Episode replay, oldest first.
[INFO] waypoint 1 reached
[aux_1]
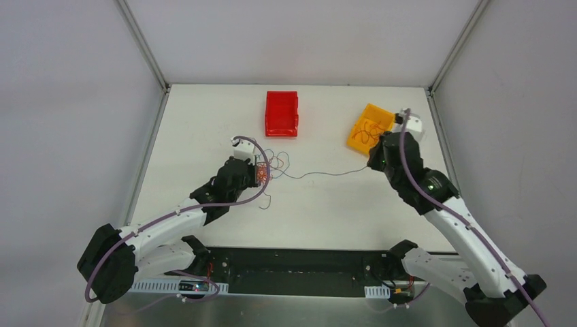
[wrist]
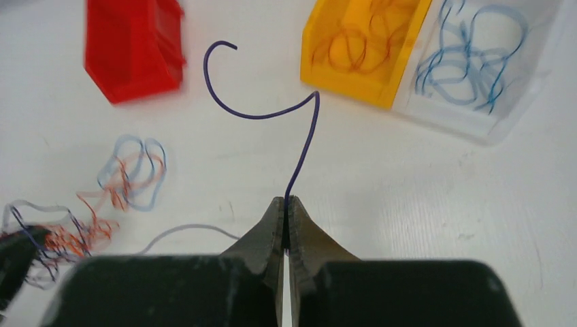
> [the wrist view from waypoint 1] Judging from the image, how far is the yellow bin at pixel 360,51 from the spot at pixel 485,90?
6.3 inches
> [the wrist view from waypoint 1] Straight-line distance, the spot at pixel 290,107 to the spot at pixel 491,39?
10.4 inches
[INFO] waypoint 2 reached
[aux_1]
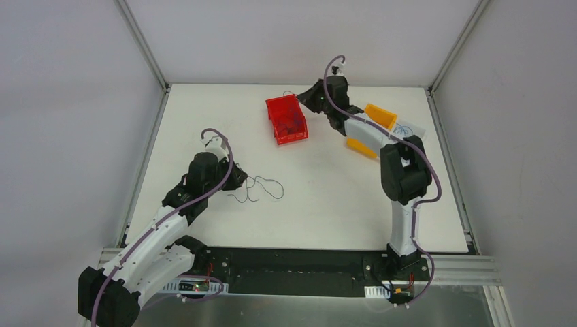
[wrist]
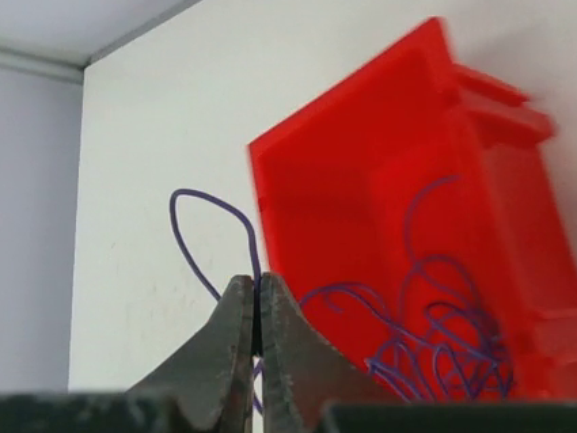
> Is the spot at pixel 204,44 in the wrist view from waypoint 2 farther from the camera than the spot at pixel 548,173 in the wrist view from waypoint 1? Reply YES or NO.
YES
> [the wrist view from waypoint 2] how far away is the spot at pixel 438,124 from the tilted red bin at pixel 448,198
1.5 inches
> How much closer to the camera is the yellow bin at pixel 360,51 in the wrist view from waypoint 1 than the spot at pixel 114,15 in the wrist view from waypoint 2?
7.0 inches
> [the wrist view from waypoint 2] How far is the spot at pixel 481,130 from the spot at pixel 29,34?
21.8 inches
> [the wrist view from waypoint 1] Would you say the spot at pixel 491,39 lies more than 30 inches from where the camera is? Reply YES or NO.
NO
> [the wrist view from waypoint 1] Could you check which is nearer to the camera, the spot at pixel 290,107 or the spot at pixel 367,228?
the spot at pixel 367,228
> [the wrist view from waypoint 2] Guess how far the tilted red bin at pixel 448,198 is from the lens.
11.8 inches
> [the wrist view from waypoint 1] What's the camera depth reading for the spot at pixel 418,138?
14.3 inches
